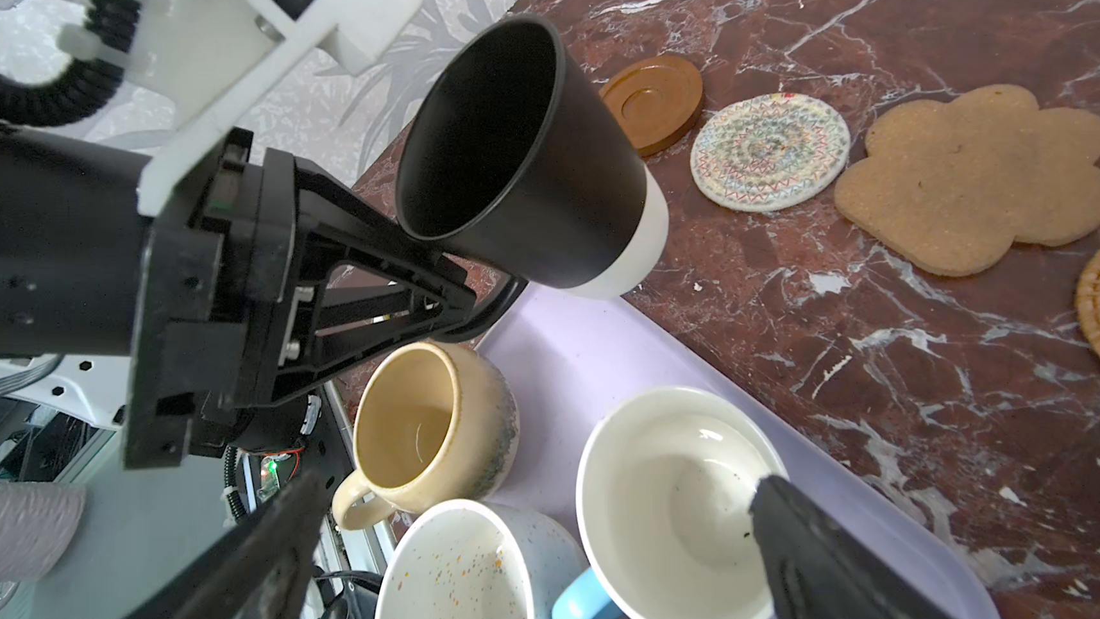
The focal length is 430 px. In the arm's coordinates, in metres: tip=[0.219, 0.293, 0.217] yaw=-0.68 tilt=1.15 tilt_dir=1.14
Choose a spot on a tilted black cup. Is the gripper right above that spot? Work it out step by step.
Tilted black cup: at (532, 159)
Where the gripper would land: (704, 541)
Offset right in the image ≈ 0.008 m (as if seen from straight overhead; perspective puts the point's pixel left of the landing spot)
Offset up in the image ≈ 0.084 m
Image right, in the arm's axes = (cos(yaw), sin(yaw)) = (cos(-0.68), sin(-0.68)) = (0.778, -0.629)
Image up, in the arm's axes = (-sin(yaw), cos(yaw)) = (0.629, 0.778)
Move = offset right × image right + offset up × image up = 0.008 × (0.778, -0.629) + 0.084 × (0.629, 0.778) = (0.059, 0.060) m
Goal = tip + move = (0.219, 0.293) + (0.059, 0.060) = (0.278, 0.353) m
Distance to move = √(0.059² + 0.060²) = 0.084 m
Lined up (within 0.02 m)? 0.084 ≥ 0.02, so no
